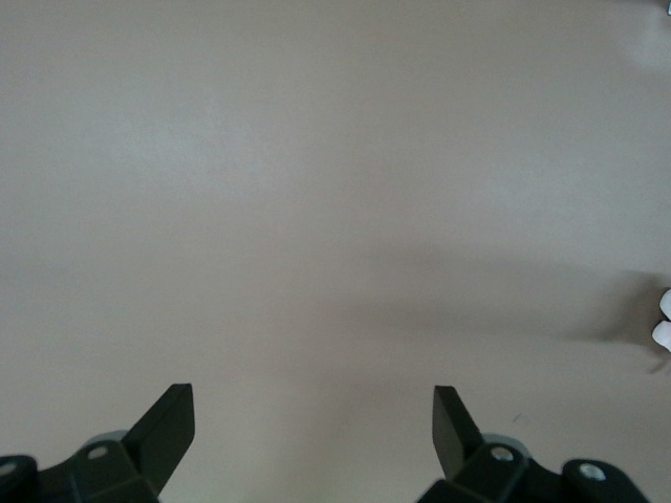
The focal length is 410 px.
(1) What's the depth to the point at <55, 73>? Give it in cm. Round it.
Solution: 56 cm
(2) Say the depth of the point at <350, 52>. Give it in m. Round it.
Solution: 0.58 m
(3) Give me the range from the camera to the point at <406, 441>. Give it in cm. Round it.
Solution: 67 cm
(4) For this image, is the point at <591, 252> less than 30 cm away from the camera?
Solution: No
